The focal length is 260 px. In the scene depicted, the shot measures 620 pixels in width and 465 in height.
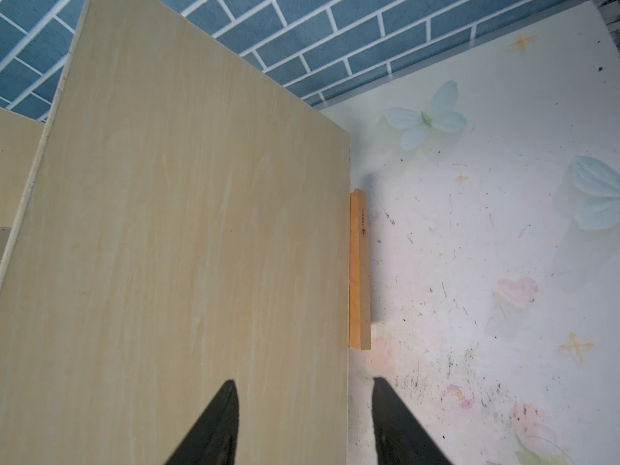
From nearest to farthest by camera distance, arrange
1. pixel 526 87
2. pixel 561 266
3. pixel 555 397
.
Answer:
pixel 555 397 < pixel 561 266 < pixel 526 87

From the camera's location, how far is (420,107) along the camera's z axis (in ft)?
1.381

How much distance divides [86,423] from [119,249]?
0.330 feet

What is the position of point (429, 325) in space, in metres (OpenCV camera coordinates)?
(0.149, 0.110, 0.334)

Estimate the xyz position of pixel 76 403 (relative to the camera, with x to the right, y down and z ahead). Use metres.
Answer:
(-0.141, 0.096, 0.147)

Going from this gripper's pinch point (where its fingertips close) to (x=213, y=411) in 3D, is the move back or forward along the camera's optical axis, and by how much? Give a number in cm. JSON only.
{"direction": "back", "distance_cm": 1.9}

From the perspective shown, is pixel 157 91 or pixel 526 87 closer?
pixel 157 91

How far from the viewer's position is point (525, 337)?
0.967 feet

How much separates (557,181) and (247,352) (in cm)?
39.2

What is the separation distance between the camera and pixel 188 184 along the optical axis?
0.689 feet

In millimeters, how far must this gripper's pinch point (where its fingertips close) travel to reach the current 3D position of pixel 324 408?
230

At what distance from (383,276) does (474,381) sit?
148 millimetres

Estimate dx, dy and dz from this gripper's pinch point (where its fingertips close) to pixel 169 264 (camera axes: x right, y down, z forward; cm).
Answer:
(-10.3, -3.1, 9.9)

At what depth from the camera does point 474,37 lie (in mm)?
417

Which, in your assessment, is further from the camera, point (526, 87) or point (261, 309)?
point (526, 87)

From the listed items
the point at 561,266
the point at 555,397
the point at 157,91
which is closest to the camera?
the point at 157,91

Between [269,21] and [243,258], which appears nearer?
[243,258]

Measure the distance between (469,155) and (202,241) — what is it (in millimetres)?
362

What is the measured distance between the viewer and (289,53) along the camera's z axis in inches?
17.42

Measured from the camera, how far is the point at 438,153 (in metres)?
0.390

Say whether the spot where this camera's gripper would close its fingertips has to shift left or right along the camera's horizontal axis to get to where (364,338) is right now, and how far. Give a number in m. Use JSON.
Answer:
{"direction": "right", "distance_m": 0.069}

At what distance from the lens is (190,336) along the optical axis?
0.197m

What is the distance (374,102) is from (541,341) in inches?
15.08

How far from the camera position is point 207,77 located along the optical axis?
238 millimetres

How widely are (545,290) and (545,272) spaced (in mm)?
18

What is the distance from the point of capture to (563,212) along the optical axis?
0.313m

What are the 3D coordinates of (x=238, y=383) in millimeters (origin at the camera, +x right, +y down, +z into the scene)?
(-62, 122, 218)
